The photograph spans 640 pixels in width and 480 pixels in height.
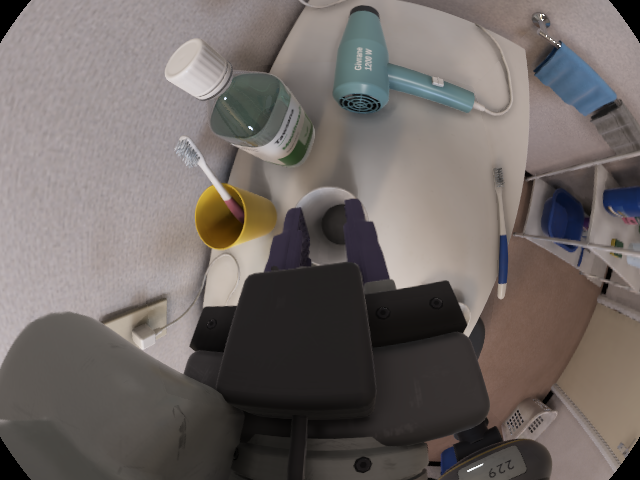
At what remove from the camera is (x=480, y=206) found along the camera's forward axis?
10.04 inches

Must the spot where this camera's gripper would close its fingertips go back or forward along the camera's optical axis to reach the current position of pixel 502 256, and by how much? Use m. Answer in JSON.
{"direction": "forward", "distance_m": 0.086}

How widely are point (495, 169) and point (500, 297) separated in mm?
183

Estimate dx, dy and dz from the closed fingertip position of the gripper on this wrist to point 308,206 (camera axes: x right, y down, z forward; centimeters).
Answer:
(-1.6, -2.1, 7.5)

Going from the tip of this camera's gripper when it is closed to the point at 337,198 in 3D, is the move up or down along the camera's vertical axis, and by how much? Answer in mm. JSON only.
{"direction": "up", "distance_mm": 33}

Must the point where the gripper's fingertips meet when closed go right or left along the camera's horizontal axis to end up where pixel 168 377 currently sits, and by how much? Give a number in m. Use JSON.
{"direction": "left", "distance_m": 0.029}

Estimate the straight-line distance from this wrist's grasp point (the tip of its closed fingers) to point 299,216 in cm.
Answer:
2.4

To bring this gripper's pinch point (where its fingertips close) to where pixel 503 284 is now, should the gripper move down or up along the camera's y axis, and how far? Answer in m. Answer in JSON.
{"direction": "down", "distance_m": 0.078}

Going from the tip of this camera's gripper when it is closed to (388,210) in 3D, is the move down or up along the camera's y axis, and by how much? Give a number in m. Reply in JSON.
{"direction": "up", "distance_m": 0.025}

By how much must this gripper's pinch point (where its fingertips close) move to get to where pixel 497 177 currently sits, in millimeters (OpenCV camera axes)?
(244, -73, 83)

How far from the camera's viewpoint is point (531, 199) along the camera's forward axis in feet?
2.671

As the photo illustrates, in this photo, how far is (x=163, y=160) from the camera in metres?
0.209

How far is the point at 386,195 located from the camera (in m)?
0.284

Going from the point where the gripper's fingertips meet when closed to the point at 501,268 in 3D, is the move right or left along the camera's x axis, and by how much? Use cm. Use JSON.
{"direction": "right", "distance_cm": 25.1}

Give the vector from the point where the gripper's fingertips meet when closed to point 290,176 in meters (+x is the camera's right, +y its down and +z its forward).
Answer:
(-0.046, -0.076, 0.153)

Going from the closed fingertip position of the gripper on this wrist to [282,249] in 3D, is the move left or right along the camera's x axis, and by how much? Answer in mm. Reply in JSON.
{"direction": "left", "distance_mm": 24}

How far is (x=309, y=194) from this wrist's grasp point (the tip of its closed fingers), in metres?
0.058

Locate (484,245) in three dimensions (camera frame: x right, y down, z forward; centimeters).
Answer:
(22.9, 0.8, 25.8)
